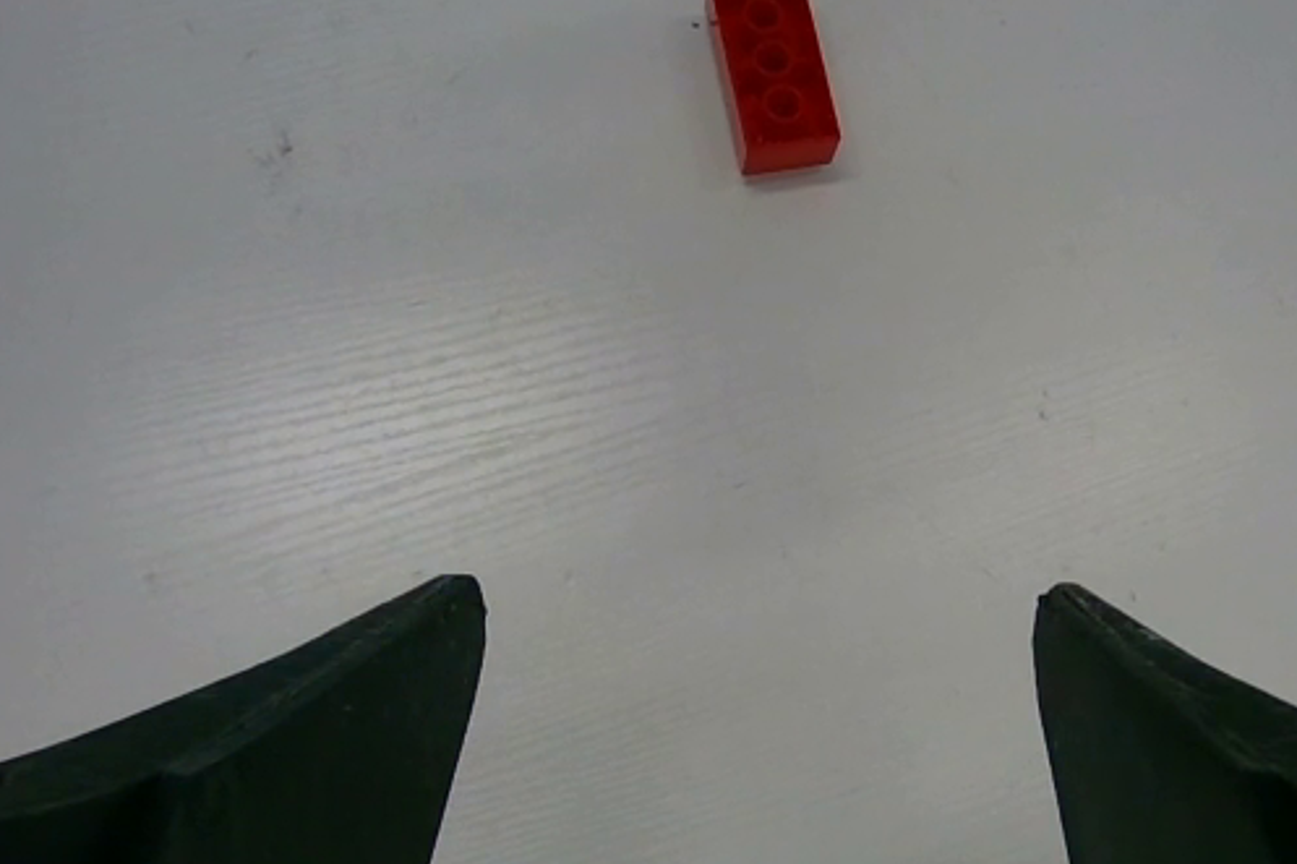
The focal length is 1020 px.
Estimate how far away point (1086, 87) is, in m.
0.369
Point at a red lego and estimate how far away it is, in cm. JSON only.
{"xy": [765, 45], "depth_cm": 33.0}
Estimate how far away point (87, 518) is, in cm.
29.9
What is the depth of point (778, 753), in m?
0.316
